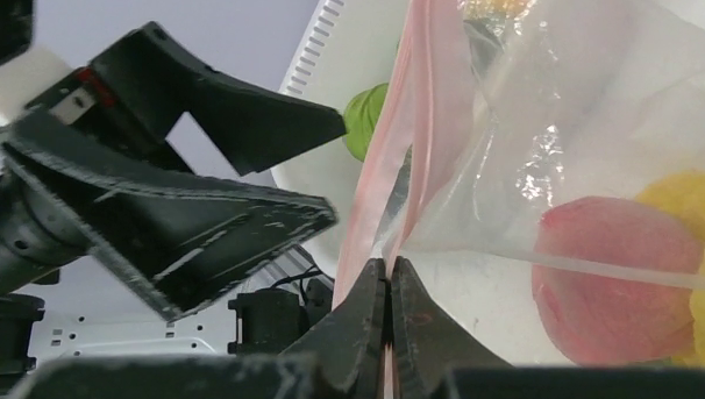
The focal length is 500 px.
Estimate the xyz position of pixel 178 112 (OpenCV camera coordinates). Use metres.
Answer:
(-0.100, -0.051, 0.299)

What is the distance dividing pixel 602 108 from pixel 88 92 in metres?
0.331

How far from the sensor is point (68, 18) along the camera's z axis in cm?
66.2

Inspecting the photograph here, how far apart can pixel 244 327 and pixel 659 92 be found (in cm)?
47.0

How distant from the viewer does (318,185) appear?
53.9 cm

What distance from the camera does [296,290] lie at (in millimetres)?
652

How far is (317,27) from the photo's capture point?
0.527 meters

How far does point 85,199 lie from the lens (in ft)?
0.682

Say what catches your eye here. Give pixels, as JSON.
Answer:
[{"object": "pink zipper", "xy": [394, 156]}]

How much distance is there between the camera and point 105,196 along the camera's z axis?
0.698 feet

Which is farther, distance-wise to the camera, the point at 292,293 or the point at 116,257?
the point at 292,293

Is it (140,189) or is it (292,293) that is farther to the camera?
(292,293)

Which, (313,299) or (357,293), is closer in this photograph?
(357,293)

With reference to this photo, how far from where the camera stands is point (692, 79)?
0.337 meters

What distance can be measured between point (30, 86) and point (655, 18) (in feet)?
1.339

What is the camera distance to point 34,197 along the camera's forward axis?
0.800 feet

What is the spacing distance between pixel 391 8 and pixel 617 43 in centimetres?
25.1

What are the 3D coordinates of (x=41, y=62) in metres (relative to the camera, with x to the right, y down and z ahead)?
(-0.147, -0.065, 0.250)
